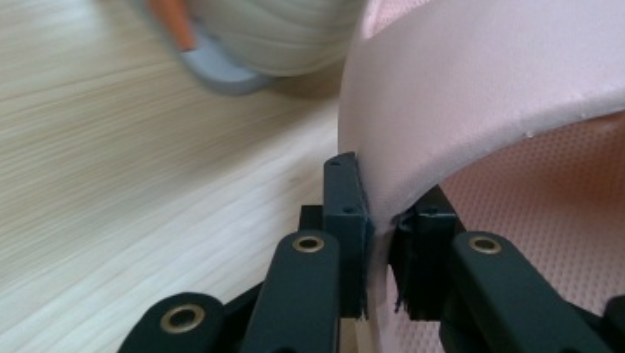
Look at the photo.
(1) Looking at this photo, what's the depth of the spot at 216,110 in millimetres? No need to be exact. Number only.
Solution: 212
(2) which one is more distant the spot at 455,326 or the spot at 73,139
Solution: spot at 73,139
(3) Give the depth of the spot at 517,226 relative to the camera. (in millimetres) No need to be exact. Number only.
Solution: 170
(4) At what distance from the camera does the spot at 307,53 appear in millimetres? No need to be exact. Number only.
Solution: 197
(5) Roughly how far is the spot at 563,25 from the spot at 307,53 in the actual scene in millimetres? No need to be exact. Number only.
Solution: 138
